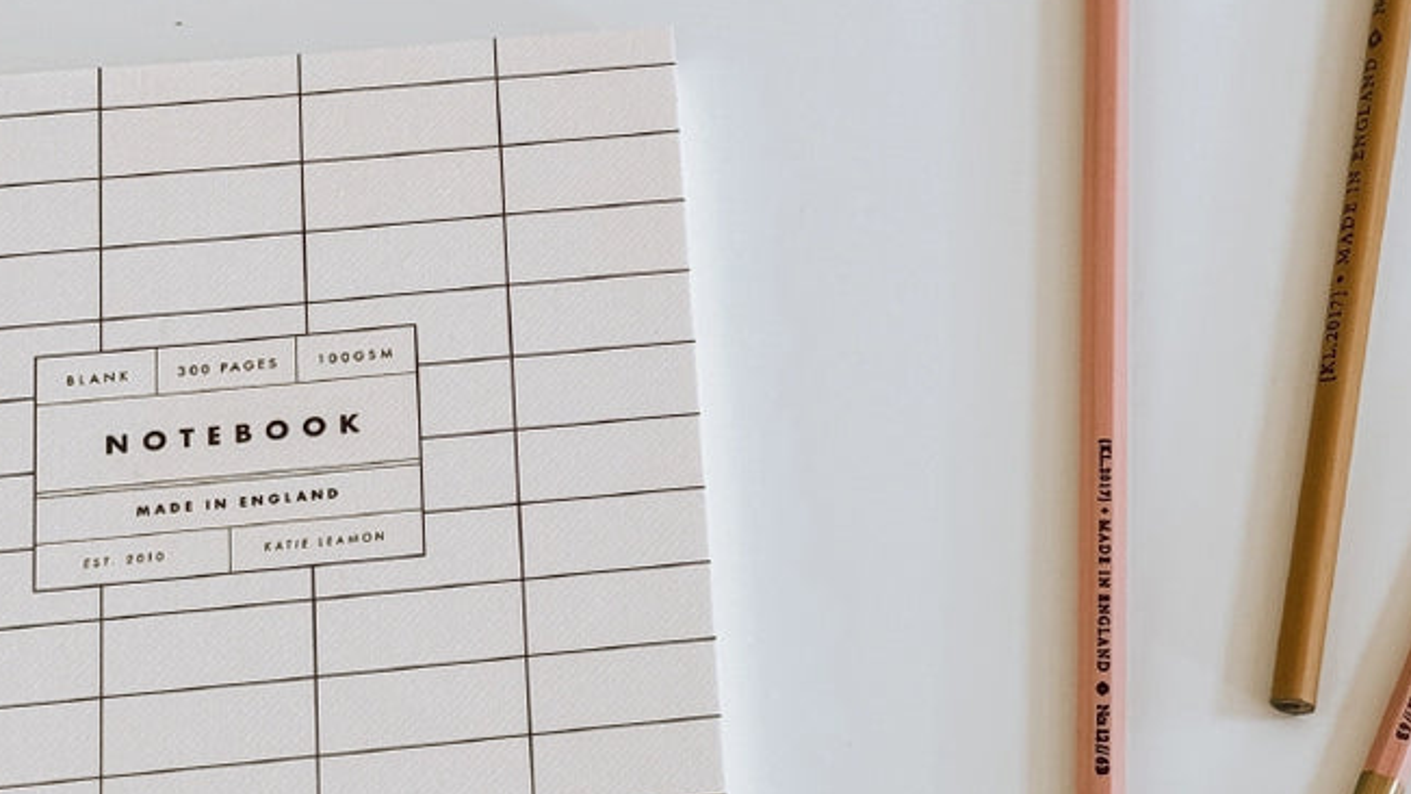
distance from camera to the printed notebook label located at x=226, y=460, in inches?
25
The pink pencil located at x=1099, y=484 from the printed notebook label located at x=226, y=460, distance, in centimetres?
14
